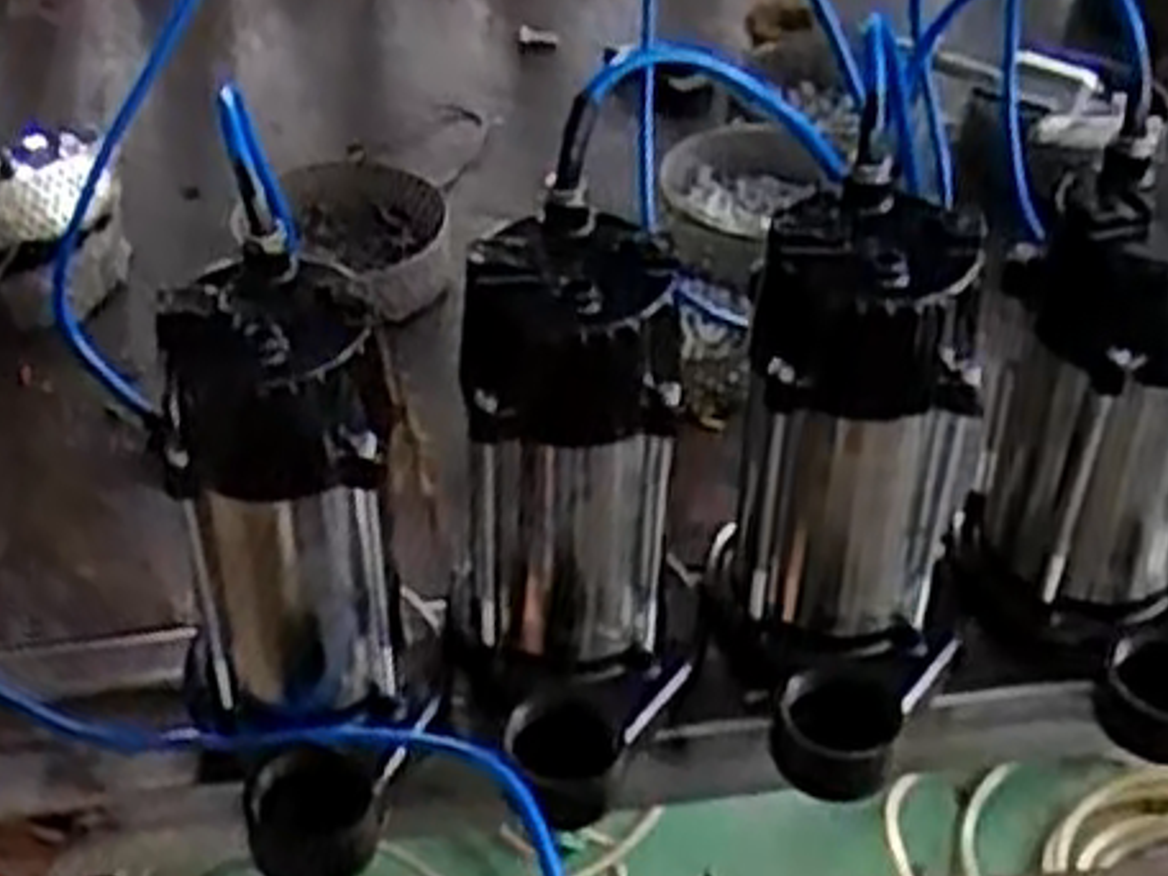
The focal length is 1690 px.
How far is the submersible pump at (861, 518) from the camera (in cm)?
74.5
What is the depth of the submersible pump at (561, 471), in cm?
74.3
